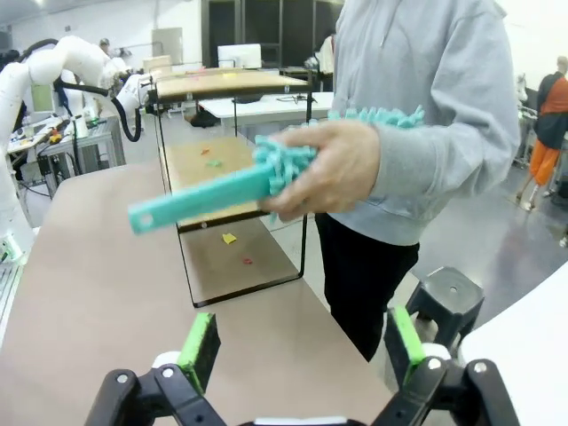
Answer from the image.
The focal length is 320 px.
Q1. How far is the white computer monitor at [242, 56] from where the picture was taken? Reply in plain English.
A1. The image puts the white computer monitor at [242, 56] at a depth of 476.0 cm.

